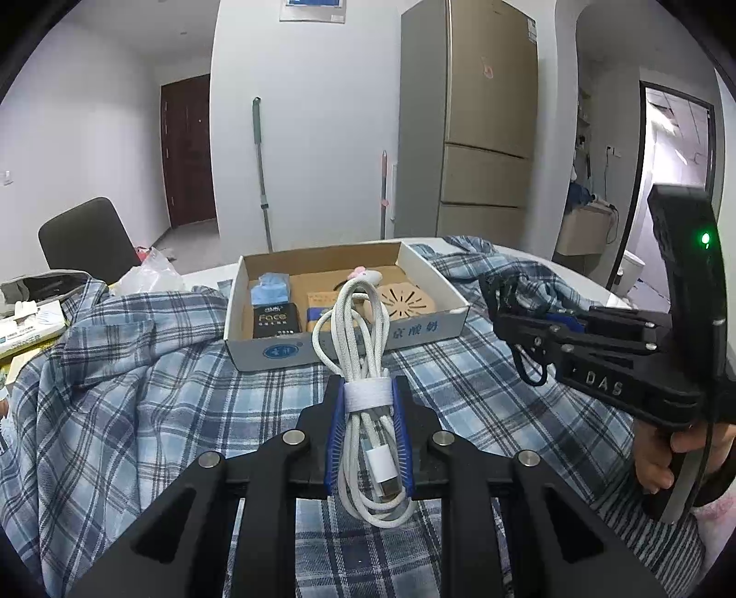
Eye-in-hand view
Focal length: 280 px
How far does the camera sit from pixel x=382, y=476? The depth is 0.099 m.
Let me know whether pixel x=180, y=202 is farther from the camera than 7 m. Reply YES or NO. NO
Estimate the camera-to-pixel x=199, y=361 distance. Approximately 0.246 m.
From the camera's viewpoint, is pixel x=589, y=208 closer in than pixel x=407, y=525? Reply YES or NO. NO
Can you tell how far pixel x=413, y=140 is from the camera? Looks like 1.149 m.
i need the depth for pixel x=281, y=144 That's 1.141 m.
